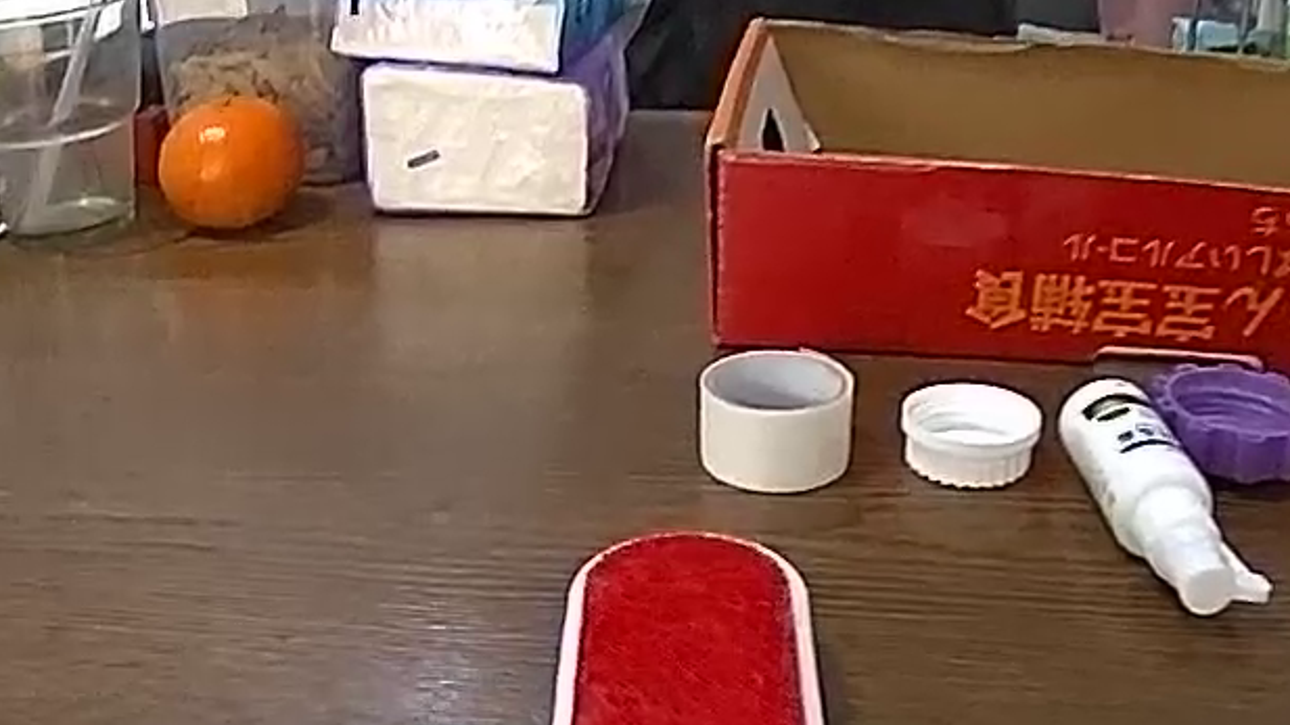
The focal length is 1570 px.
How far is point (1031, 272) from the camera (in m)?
0.513
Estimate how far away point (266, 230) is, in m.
0.625
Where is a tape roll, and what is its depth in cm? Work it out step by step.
Location: (770, 416)
Edges: (701, 423), (851, 423)
Size in pixels = 851 - 701 = 150 px
Real size: about 4.2 cm
Distance = focal length * real size / size in pixels = 1570 * 4.2 / 150 = 44.0 cm
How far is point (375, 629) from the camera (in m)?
0.375
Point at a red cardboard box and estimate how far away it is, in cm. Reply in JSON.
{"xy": [897, 189], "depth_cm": 49.6}
